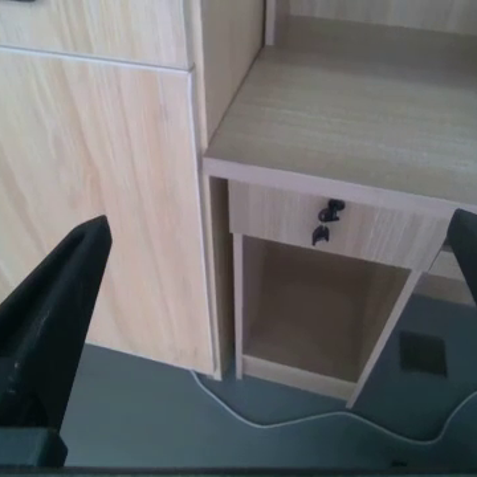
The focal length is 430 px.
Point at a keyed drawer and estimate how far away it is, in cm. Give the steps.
Position in the image: (388, 236)
Edges: (229, 203), (440, 245)
Apparent size = √((440 − 229)² + (245 − 203)²) = 215 px
Real size ≈ 26.8 cm
Distance = focal length × real size ÷ apparent size = 430 × 26.8 ÷ 215 = 53.6 cm
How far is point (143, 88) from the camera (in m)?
0.46
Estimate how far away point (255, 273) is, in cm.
79.9
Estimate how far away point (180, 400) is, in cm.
96.4
